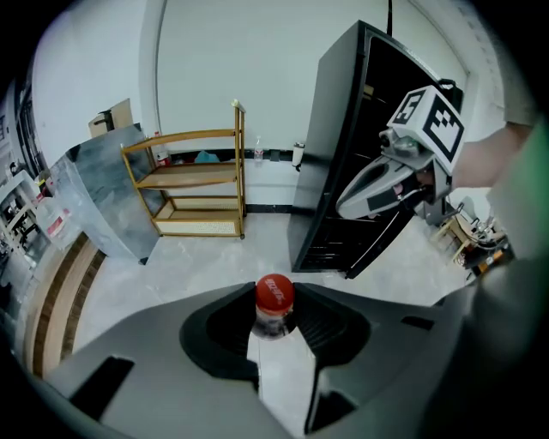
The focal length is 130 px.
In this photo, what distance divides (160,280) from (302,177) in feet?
3.540

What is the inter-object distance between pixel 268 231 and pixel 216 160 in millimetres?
691

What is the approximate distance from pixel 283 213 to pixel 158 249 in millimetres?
1089

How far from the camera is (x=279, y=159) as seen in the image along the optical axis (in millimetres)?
1084

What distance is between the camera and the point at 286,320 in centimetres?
9.4

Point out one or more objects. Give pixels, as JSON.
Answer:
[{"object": "wall", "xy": [257, 61]}]

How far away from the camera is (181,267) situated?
71.7cm

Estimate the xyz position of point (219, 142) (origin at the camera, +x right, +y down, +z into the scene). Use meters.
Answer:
(-0.423, -0.595, 0.868)

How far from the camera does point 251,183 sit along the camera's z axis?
97.1 centimetres

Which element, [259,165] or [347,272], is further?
[259,165]

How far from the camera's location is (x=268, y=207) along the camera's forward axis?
1138 millimetres

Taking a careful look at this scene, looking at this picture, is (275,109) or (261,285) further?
(275,109)

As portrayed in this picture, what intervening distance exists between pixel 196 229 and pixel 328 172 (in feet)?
2.902

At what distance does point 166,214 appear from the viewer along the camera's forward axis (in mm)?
912

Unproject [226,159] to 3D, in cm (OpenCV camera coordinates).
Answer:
(-40.5, -51.5, 101.6)

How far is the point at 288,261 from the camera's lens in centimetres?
83.8

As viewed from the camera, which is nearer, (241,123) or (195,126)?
(241,123)

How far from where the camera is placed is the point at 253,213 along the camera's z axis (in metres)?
1.170
